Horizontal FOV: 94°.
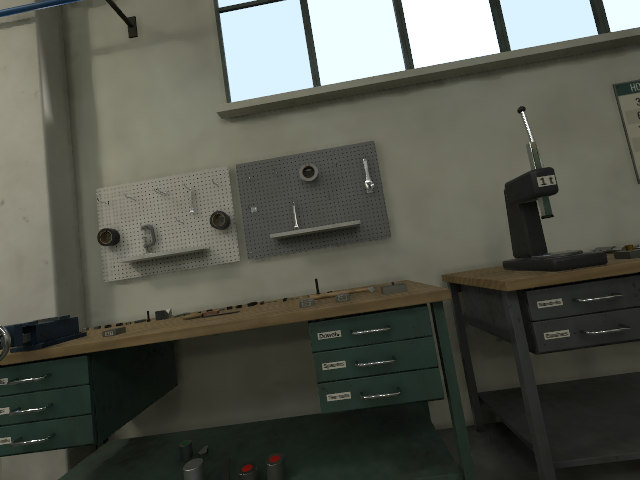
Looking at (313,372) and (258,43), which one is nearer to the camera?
(313,372)

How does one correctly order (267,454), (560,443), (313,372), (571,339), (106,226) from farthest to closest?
(106,226) > (313,372) > (267,454) > (560,443) > (571,339)

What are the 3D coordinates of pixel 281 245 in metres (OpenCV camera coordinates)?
(-0.240, 0.034, 1.871)

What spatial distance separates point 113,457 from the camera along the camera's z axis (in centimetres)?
161.4

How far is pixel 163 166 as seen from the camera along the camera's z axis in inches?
78.23

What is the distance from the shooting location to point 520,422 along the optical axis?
1.371 metres

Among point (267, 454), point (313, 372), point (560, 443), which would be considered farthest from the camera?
point (313, 372)

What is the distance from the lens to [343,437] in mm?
1469

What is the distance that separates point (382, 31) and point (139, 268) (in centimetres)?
219.7

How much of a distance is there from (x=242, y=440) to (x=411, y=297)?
122.4 centimetres

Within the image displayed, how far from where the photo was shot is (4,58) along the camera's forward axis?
190.3 cm

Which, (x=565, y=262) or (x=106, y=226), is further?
(x=106, y=226)

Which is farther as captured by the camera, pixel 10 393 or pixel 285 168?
pixel 285 168

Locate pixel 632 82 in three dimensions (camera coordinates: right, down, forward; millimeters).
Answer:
(1911, -963, 1832)

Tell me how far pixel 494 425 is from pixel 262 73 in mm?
2571

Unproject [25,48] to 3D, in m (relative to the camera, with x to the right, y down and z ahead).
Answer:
(-1.867, -1.214, 1.900)

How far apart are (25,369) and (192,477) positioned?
0.812 meters

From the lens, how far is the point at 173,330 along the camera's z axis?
1164mm

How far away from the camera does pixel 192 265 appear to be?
1.896 meters

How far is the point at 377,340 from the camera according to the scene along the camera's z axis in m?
1.143

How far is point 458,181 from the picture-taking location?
1857mm

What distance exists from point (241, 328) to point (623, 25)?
9.326 feet

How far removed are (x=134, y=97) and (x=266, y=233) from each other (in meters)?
1.323
